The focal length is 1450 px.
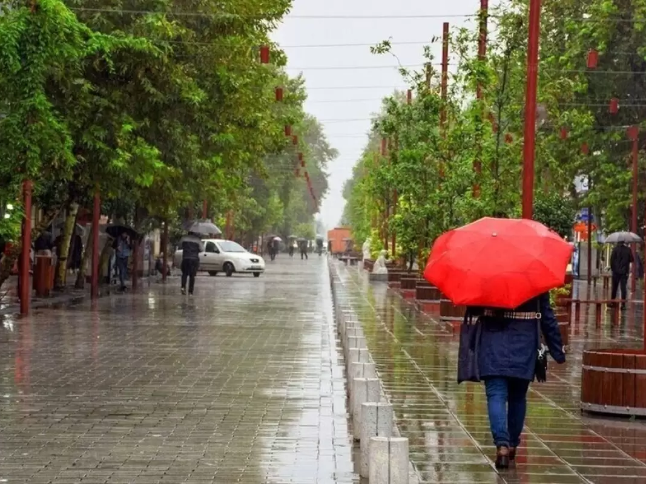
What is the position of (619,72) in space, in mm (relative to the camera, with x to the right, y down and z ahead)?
(10217, -5849, 50054)

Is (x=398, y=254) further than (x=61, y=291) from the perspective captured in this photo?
Yes

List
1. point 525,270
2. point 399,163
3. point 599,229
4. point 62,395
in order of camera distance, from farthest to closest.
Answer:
1. point 599,229
2. point 399,163
3. point 62,395
4. point 525,270

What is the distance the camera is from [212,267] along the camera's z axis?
6243cm

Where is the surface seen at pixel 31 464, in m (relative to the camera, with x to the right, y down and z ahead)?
(-2.02, 1.54, 10.06)

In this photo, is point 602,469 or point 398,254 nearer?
point 602,469

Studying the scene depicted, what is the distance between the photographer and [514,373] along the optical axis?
32.8 feet

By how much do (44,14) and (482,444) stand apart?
18097 mm

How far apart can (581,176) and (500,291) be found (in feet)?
174

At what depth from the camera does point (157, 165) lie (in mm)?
31968

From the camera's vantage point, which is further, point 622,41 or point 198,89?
point 622,41

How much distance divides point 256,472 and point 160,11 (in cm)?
2338

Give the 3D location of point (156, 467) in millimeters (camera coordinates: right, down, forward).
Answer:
(-1143, 1548, 9989)

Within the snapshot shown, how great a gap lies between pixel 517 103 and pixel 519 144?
16.1 feet

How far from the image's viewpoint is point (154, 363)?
1807cm

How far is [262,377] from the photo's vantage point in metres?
16.4

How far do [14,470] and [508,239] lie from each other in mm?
3780

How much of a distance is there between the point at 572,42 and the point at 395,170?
15.4 m

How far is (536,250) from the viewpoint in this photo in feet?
33.7

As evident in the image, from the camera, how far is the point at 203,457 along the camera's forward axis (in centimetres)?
1043

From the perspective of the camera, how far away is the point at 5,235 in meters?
26.9

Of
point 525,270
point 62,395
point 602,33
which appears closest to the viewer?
point 525,270

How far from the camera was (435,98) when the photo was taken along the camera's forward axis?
100 ft
